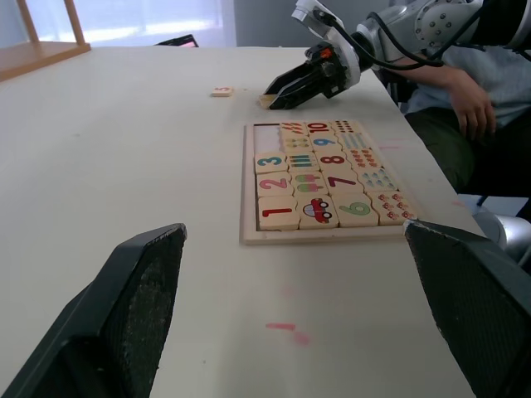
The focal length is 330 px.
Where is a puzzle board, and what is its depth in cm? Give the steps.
Location: (321, 184)
Endpoints: (242, 184), (397, 178)
Apparent size = sqrt((397 - 242)**2 + (184 - 178)**2) = 155 px
Real size ~ 13.1 cm
Depth = focal length * real size / apparent size = 330 * 13.1 / 155 = 27.9 cm
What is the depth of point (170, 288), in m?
0.088
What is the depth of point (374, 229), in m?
0.220
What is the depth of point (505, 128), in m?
0.855
